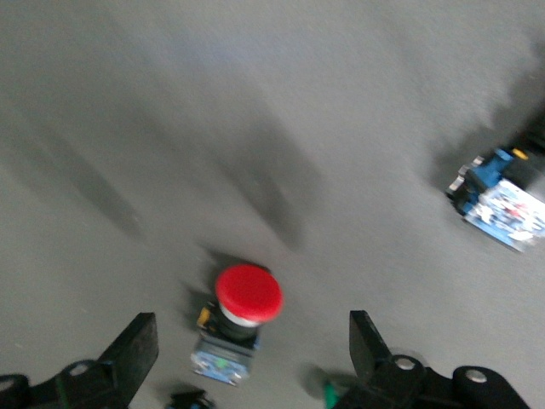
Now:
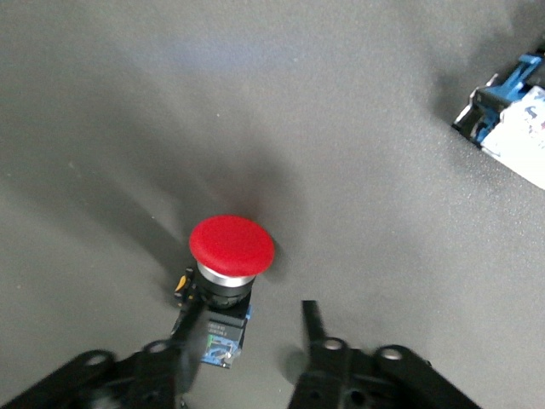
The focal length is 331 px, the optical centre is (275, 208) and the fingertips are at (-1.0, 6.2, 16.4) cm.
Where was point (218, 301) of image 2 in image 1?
[233, 334]
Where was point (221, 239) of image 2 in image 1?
[241, 289]
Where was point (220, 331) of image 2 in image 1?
[231, 357]
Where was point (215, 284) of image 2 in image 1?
[232, 322]
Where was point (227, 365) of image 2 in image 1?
[235, 383]
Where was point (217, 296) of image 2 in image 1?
[233, 331]
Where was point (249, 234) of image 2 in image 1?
[264, 287]
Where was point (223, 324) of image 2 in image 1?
[235, 352]
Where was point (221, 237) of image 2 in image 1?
[241, 287]
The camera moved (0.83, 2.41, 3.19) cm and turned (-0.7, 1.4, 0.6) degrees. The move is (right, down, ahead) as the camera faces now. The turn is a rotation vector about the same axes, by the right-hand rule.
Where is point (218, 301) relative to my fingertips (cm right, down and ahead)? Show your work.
In image 1: (233, 334)
Lens distortion: small
With the camera's turn undone = (233, 334) rotated by (0.7, -1.4, -0.6) degrees = (226, 330)
Shift in y = 330 − 301 = 29 px
Pixels from centre = 330 − 208 = 122 px
Depth = (focal length × move down − pixels from centre × move ahead) / shift = (331 × 2.41 − 122 × 3.19) / 29 = (797.71 − 389.18) / 29 = 408.53 / 29 = 14.1 cm
Right of the camera = (x − centre x) × depth / focal length = (218 − 275) × 14.1 / 331 = -2.4 cm
Down from the camera = (y − centre y) × depth / focal length = (301 − 208) × 14.1 / 331 = 4.0 cm
Offset = (right, down, depth) − fingertips = (-2.4, 4.0, 14.1) − (-1.0, 6.2, 16.4) = (-1.4, -2.2, -2.3) cm
Between the fingers? no
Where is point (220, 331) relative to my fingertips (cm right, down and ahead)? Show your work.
In image 1: (231, 357)
Lens distortion: small
With the camera's turn undone = (231, 357) rotated by (0.7, -1.4, -0.6) degrees = (225, 353)
Shift in y = 353 − 331 = 22 px
Pixels from centre = 353 − 208 = 145 px
Depth = (focal length × move down − pixels from centre × move ahead) / shift = (331 × 2.41 − 145 × 3.19) / 22 = (797.71 − 462.55) / 22 = 335.16 / 22 = 15.2 cm
Right of the camera = (x − centre x) × depth / focal length = (220 − 275) × 15.2 / 331 = -2.5 cm
Down from the camera = (y − centre y) × depth / focal length = (331 − 208) × 15.2 / 331 = 5.6 cm
Offset = (right, down, depth) − fingertips = (-2.5, 5.6, 15.2) − (-1.0, 6.2, 16.4) = (-1.5, -0.6, -1.2) cm
Between the fingers? yes
